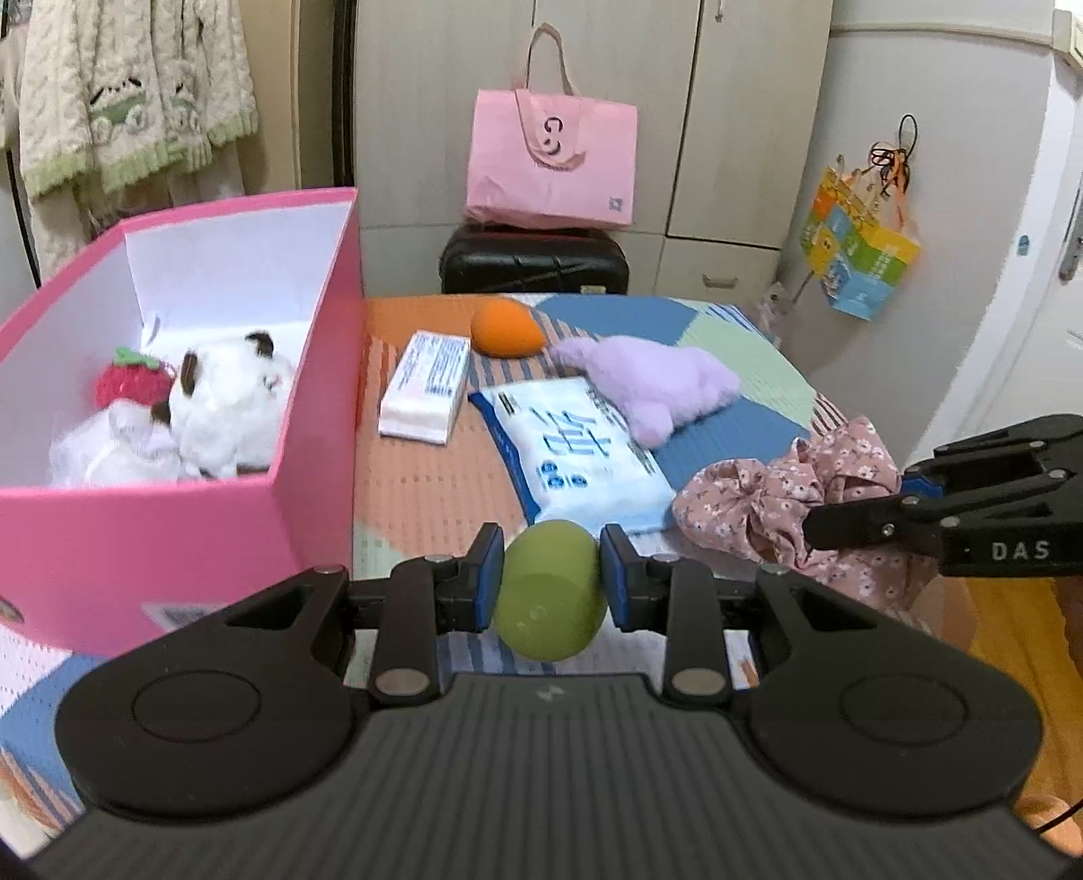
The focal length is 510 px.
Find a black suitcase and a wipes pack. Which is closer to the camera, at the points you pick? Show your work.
Black suitcase: pixel (482, 258), depth ≈ 87.0 cm
Wipes pack: pixel (569, 453), depth ≈ 25.5 cm
Depths: 25.5 < 87.0
Closer to the camera: wipes pack
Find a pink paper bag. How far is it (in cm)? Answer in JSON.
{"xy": [550, 160], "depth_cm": 84.5}
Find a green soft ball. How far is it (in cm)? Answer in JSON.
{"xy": [550, 603], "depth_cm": 13.5}
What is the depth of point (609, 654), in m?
0.190
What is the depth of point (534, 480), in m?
0.237
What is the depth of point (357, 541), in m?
0.221
